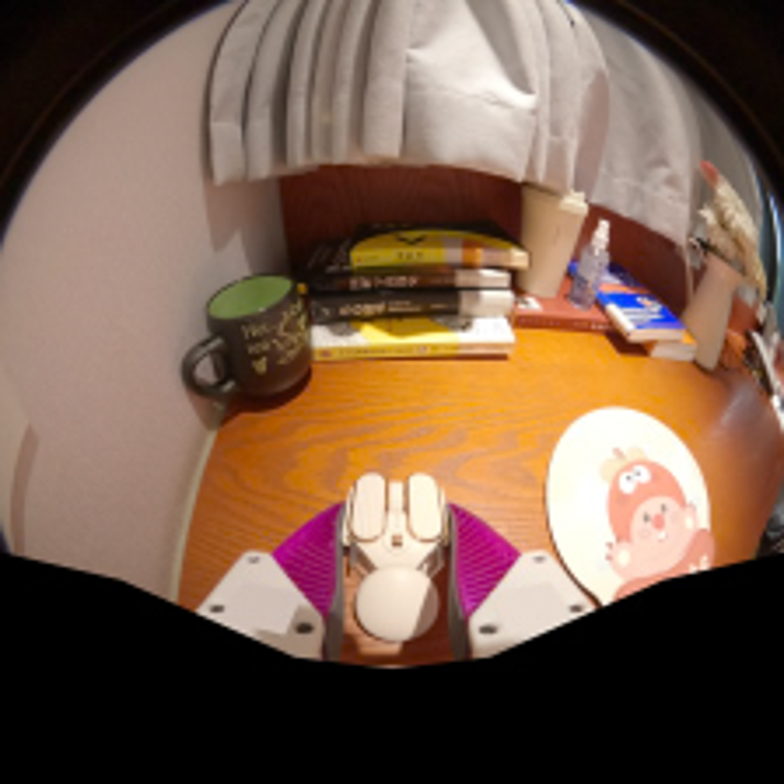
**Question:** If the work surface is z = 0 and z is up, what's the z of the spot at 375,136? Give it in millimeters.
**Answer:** Roughly 216 millimeters

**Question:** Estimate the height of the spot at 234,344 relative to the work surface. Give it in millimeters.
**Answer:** Roughly 78 millimeters

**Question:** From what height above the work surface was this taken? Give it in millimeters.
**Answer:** Roughly 202 millimeters

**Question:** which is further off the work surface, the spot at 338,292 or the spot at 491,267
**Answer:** The spot at 491,267

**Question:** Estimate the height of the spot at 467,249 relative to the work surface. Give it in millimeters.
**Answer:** Roughly 93 millimeters

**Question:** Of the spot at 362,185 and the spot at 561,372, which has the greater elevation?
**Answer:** The spot at 362,185

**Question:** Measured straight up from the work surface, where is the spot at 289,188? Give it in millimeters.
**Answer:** Roughly 157 millimeters

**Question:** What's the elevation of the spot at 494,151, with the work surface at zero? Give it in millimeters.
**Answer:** Roughly 210 millimeters

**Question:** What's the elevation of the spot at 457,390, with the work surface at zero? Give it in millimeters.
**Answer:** Roughly 0 millimeters

